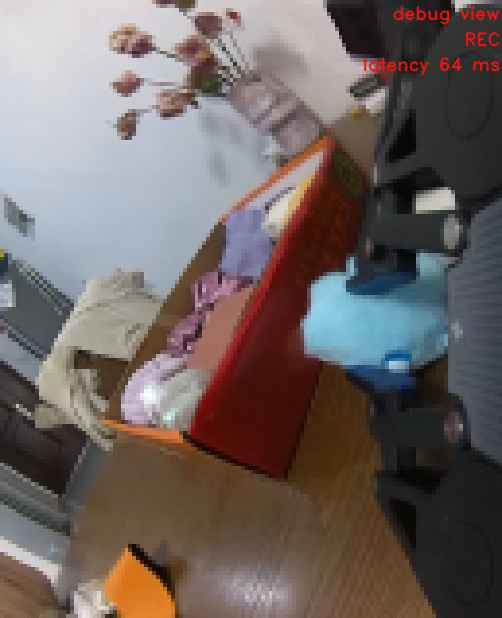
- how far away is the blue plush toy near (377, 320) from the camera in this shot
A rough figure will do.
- 140 mm
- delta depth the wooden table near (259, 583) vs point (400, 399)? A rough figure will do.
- 49 mm
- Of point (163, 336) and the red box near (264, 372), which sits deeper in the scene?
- point (163, 336)
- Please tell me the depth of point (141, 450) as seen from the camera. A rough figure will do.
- 374 mm
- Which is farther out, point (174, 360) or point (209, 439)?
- point (174, 360)
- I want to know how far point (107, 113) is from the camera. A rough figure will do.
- 980 mm
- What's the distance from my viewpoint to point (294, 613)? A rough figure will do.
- 111 mm
